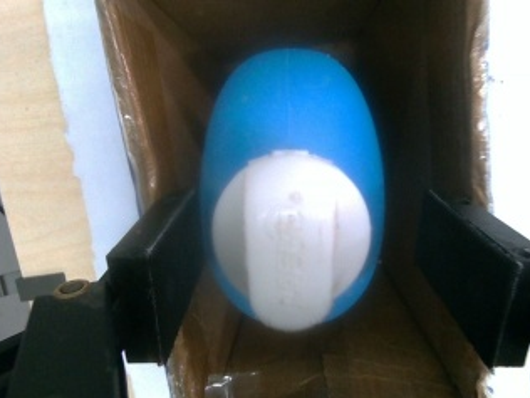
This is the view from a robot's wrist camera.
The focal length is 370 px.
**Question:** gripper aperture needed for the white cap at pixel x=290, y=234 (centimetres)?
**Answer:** About 3cm.

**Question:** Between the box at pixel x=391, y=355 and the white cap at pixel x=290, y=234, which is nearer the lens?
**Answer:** The white cap.

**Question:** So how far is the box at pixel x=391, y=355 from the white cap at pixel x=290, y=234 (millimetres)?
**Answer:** About 107mm.

